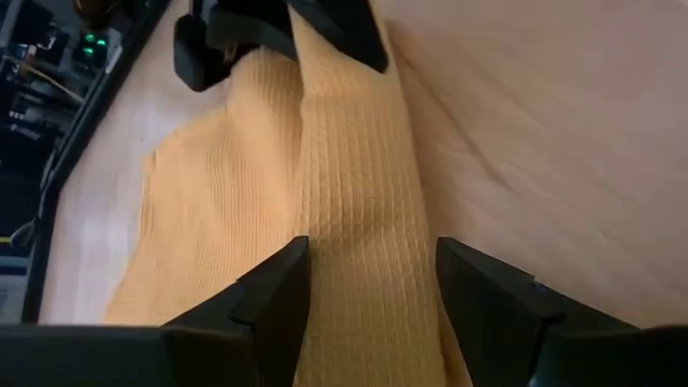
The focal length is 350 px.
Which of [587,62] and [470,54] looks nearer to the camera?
[587,62]

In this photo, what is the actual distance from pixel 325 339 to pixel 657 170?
111mm

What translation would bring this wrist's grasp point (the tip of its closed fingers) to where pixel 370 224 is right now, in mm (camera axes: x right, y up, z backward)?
(-2, 9, -18)

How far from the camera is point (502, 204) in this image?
12.5 cm

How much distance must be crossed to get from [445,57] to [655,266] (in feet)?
0.37

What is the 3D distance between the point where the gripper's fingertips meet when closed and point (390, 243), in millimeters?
18

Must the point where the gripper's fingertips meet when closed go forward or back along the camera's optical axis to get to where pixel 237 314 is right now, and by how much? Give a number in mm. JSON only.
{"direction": "back", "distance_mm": 48}

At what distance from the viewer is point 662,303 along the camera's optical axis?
91 mm

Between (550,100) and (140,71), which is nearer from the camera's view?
(550,100)

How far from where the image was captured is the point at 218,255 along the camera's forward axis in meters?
0.22

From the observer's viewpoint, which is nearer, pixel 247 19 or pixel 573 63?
pixel 573 63

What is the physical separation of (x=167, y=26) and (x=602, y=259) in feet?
1.85

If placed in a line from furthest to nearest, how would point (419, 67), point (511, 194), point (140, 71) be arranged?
point (140, 71), point (419, 67), point (511, 194)

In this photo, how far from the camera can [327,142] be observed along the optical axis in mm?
134

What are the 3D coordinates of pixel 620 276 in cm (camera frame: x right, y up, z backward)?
(7.7, -2.2, -9.7)

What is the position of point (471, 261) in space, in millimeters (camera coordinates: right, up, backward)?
(32, -16, -88)

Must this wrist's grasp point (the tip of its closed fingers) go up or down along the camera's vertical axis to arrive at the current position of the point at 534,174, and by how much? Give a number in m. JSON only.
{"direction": "up", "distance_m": 0.027}

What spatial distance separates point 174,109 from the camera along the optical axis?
375 mm

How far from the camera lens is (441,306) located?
0.12m

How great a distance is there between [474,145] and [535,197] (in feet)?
0.10

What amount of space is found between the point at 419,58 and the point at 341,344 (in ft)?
0.44

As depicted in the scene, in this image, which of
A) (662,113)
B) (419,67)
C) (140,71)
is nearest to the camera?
(662,113)

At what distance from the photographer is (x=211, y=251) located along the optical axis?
0.746 feet

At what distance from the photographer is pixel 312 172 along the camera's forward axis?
0.13m

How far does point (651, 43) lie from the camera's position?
0.340 feet

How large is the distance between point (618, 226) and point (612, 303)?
0.02 meters

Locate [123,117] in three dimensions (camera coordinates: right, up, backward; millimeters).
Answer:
(-330, 117, -508)
